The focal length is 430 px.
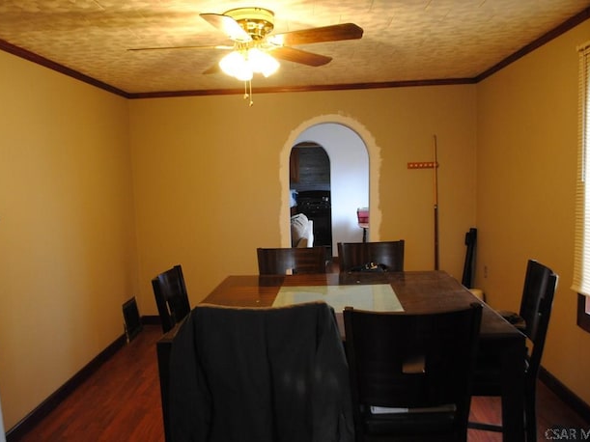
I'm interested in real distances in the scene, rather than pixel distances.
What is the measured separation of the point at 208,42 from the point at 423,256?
107 inches

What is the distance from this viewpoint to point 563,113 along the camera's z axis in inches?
103

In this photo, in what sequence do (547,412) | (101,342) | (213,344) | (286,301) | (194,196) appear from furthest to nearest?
(194,196), (101,342), (547,412), (286,301), (213,344)

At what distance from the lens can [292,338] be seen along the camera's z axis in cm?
134

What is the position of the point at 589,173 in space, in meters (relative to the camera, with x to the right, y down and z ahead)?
(1.62, -0.26, 2.36)

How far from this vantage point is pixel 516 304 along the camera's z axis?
329 centimetres

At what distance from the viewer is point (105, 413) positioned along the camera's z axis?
9.04 ft

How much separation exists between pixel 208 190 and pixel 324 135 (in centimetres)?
362

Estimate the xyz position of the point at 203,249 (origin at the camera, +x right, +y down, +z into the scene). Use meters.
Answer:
(-0.90, 0.28, 4.26)

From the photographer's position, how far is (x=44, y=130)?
2.89 m

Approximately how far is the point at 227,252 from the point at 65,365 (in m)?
1.69

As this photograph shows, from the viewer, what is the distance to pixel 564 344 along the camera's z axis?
8.81 ft

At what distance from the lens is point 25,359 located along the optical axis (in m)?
2.64

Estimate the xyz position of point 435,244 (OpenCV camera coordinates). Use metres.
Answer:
(1.33, 0.23, 4.10)

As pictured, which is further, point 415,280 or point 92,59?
point 92,59

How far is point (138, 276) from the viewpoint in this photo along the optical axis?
429 cm

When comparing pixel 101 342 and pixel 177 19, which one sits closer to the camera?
pixel 177 19

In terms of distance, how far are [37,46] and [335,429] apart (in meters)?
2.74

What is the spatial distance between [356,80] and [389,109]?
1.41 feet

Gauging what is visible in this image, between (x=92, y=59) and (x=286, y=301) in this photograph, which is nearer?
(x=286, y=301)

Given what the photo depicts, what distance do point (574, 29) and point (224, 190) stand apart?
2984 millimetres

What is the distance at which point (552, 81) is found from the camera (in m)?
2.72

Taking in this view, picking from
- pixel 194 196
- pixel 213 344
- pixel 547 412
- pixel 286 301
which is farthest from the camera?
pixel 194 196
